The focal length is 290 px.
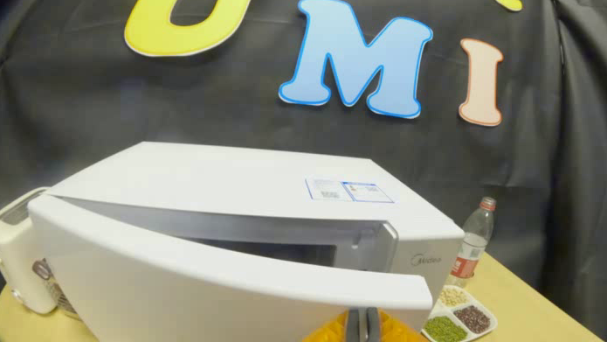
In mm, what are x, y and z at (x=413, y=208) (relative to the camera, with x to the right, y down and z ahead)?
(111, 43, 264)

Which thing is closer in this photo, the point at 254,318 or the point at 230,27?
the point at 254,318

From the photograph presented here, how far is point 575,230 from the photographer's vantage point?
1.838ft

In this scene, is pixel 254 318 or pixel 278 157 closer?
pixel 254 318

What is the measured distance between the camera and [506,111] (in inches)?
26.46

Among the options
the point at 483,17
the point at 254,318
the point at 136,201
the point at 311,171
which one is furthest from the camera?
the point at 483,17

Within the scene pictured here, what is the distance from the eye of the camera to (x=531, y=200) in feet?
2.280

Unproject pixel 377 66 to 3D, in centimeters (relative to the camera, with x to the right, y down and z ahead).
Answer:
(16.5, -28.4, 60.7)

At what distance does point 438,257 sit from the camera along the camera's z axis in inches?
8.82

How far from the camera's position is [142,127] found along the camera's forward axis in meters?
0.538

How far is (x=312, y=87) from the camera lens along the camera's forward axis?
1.949 feet

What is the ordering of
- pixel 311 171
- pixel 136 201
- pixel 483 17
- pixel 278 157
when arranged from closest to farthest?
pixel 136 201, pixel 311 171, pixel 278 157, pixel 483 17

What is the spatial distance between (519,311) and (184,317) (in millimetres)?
598

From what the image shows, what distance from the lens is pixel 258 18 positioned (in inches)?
21.32

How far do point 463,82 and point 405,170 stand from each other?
0.330 metres

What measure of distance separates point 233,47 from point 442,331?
0.744 m

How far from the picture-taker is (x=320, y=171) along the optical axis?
1.190 ft

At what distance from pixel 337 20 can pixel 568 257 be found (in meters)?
1.089

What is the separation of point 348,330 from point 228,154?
0.343m

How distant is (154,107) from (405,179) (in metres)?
0.635

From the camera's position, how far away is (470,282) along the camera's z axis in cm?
49.3

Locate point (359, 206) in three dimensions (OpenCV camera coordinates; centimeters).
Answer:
(5.2, 3.8, 25.7)
